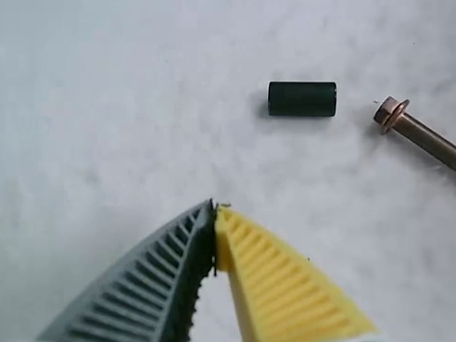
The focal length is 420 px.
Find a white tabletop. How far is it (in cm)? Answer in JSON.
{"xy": [85, 63], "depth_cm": 23.4}
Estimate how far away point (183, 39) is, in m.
0.235
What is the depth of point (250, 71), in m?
0.223
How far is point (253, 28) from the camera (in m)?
0.235
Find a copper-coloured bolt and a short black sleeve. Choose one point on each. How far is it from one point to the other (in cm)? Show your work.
Copper-coloured bolt: pixel (446, 151), depth ≈ 18.7 cm
Short black sleeve: pixel (302, 99), depth ≈ 19.9 cm
Gap in the image plane ≈ 6.6 cm
Depth gap = 19.9 − 18.7 = 1.2 cm
Distance = √(gap in the image plane² + depth gap²) = √(6.6² + 1.2²) = 6.7 cm
